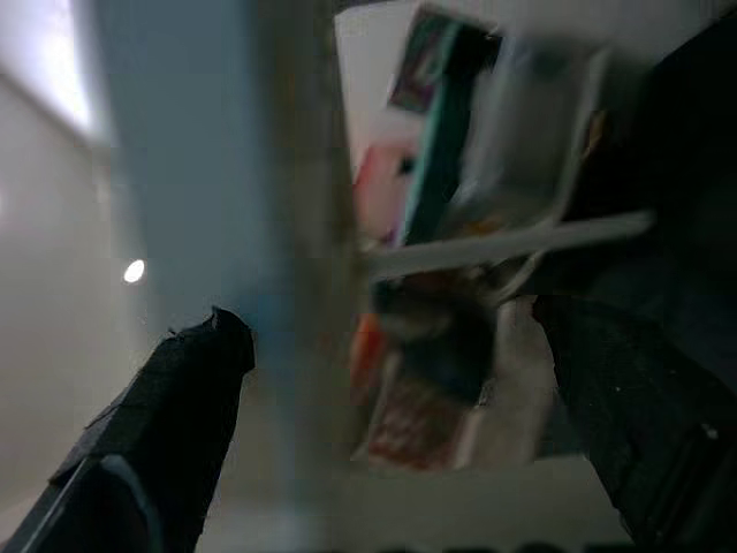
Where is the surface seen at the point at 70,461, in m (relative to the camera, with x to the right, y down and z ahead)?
(-0.039, 0.023, 0.060)

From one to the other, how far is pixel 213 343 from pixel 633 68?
43.30 inches

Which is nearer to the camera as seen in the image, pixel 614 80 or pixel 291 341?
pixel 291 341

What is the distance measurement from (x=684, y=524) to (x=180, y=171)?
10.5 centimetres

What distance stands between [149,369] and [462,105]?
89.5 cm

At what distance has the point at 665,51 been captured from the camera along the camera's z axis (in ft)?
2.925

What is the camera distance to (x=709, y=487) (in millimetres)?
62

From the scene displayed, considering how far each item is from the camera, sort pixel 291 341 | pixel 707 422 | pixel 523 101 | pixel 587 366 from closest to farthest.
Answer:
pixel 707 422 → pixel 587 366 → pixel 291 341 → pixel 523 101

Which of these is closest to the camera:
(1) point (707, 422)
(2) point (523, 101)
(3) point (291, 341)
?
(1) point (707, 422)

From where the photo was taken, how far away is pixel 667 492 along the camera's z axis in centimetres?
6.5

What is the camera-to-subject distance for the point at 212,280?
10.2 centimetres

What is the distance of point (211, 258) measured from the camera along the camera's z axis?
0.101 meters

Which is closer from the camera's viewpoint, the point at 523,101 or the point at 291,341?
the point at 291,341

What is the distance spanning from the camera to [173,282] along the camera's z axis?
0.339 feet

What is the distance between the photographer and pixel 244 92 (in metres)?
0.092

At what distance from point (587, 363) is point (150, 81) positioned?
0.325ft

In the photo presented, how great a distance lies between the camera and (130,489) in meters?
0.061

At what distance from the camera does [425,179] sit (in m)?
0.863

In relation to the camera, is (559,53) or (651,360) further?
(559,53)

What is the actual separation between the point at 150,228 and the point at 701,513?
0.356 feet

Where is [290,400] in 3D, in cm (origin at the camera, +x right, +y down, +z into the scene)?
(-1.9, 2.8, 10.8)

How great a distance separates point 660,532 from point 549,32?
3.466 ft

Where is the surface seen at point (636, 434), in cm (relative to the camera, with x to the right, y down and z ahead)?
(4.0, 2.3, 7.1)
